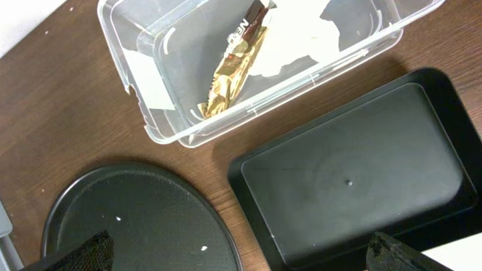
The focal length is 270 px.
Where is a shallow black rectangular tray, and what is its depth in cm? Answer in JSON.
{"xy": [383, 168], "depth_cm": 33.4}
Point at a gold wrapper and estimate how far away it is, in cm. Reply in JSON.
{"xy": [245, 40], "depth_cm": 30.2}
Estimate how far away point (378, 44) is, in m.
0.325
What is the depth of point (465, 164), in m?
0.309
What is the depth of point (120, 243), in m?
0.438
